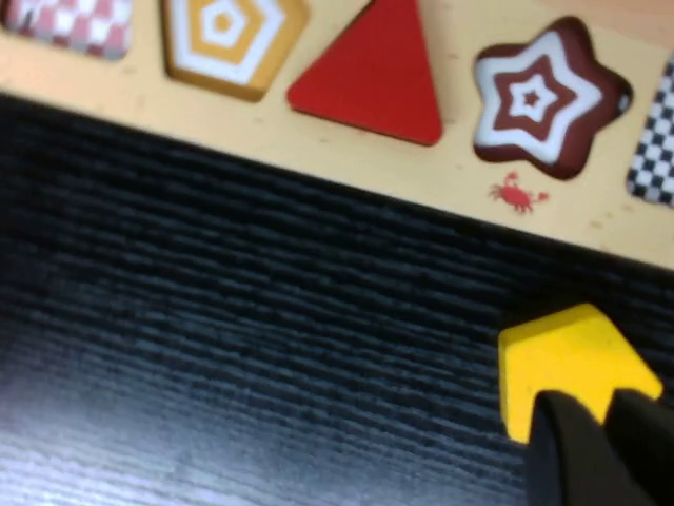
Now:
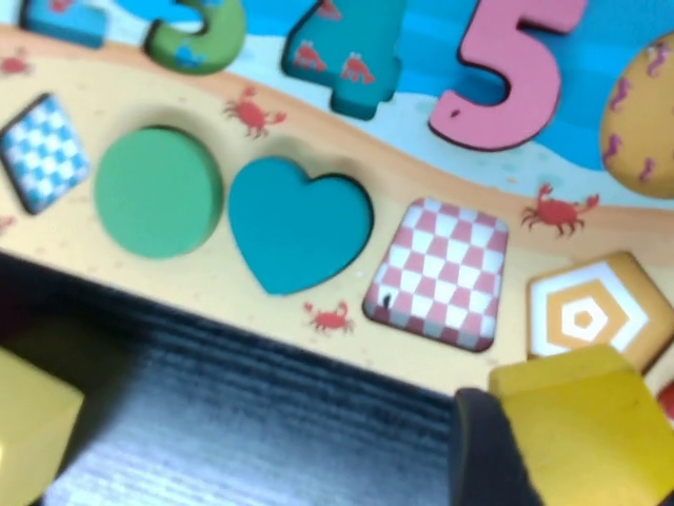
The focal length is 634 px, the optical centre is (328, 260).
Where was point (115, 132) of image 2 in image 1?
out of view
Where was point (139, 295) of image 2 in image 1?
out of view
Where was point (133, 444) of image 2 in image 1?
out of view
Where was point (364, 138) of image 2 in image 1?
out of view
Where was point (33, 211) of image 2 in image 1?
out of view
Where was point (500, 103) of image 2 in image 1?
out of view
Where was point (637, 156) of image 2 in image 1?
out of view
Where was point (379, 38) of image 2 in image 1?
out of view
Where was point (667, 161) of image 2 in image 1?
out of view
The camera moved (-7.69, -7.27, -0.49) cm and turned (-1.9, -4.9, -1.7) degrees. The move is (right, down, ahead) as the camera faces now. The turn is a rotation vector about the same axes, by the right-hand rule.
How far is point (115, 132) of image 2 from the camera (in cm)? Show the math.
Same point in image 1: out of view, so can't triangulate
Depth ≈ 16.5 cm
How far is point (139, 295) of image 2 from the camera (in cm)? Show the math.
Same point in image 1: out of view, so can't triangulate
Depth ≈ 17.6 cm
